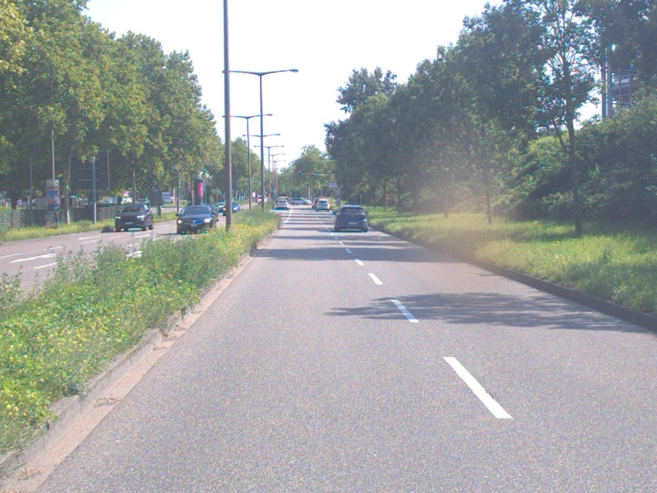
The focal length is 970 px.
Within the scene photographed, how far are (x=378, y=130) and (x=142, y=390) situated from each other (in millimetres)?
67628

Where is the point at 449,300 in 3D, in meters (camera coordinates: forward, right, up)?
(16.16, 2.00, -0.84)

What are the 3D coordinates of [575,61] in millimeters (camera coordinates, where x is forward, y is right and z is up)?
(30503, 7852, 5605)

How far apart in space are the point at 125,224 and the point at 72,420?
5529 centimetres

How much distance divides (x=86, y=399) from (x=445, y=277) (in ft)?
48.0

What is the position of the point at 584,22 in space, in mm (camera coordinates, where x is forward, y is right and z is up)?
(29267, 7811, 6499)

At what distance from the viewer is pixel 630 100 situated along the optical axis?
1824 inches

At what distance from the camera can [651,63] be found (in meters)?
33.3

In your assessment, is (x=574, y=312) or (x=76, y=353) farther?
(x=574, y=312)

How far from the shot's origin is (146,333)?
9.88 m

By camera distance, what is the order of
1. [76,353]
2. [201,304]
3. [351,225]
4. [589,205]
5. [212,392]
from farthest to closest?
1. [351,225]
2. [589,205]
3. [201,304]
4. [212,392]
5. [76,353]

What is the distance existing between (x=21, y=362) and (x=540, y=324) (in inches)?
298

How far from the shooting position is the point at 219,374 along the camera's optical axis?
8959 millimetres

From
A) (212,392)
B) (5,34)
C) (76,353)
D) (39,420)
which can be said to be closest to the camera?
(39,420)

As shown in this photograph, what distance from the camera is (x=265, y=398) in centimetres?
789

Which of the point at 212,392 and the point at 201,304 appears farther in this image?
the point at 201,304

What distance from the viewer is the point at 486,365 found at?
9.53 meters

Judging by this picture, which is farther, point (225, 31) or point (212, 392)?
point (225, 31)

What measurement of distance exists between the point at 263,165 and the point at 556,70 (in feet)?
129

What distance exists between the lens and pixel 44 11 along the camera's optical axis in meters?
43.9

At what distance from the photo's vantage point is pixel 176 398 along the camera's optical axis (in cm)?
793

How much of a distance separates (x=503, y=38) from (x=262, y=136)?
125 feet

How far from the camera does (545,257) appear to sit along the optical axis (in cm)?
2060
